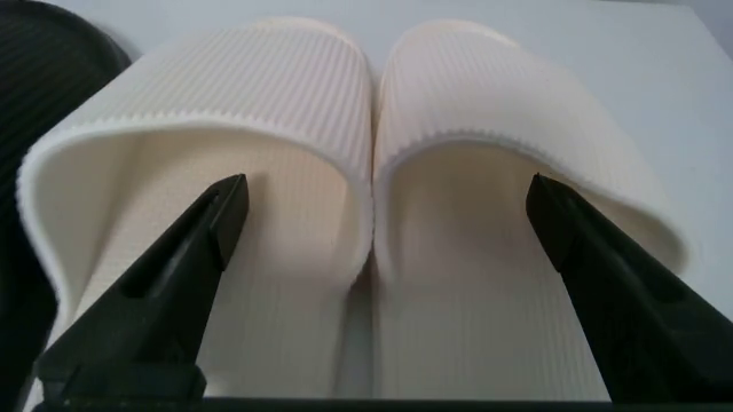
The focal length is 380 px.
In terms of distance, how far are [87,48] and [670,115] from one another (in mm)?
273

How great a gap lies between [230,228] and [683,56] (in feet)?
0.88

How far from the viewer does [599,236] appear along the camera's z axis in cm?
9.1

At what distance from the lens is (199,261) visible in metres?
0.09

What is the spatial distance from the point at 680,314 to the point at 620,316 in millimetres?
11

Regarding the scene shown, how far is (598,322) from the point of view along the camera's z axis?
88mm

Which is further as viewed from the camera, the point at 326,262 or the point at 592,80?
the point at 592,80

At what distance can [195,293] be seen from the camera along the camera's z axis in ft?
0.29

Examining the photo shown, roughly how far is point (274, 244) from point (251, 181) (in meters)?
0.03

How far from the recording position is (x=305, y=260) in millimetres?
127

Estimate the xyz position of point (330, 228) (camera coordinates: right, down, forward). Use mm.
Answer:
(-11, 8, 133)

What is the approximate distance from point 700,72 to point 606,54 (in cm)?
5.3

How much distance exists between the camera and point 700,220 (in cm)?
15.3

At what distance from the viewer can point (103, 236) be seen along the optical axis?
115 millimetres

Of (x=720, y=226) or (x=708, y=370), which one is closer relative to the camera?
(x=708, y=370)

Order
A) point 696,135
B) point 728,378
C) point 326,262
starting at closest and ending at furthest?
point 728,378, point 326,262, point 696,135

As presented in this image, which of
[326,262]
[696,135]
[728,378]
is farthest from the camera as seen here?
[696,135]

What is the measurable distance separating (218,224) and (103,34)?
0.13m

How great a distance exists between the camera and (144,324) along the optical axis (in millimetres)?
68

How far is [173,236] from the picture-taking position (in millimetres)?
90

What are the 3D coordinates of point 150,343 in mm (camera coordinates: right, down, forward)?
(-38, 25, 67)

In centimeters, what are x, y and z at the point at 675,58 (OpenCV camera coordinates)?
(18.1, -8.5, 21.5)

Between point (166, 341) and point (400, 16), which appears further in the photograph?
point (400, 16)
